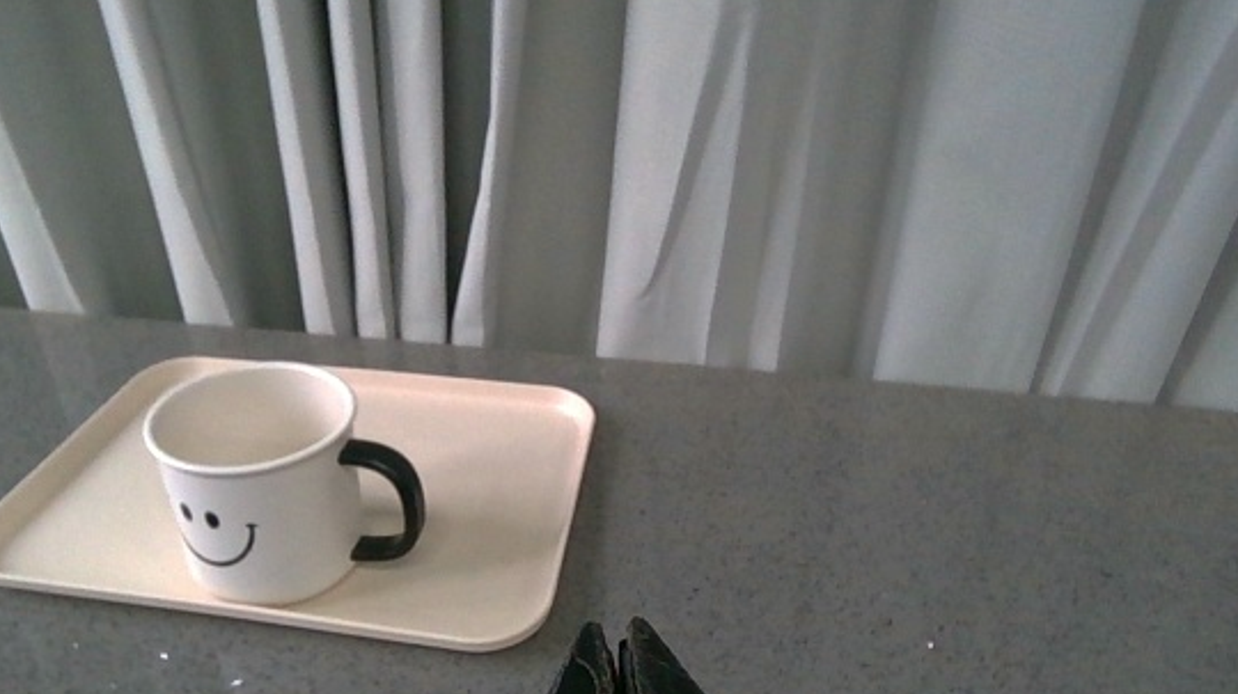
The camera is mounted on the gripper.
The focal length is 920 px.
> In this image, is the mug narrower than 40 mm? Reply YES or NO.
NO.
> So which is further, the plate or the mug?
The plate.
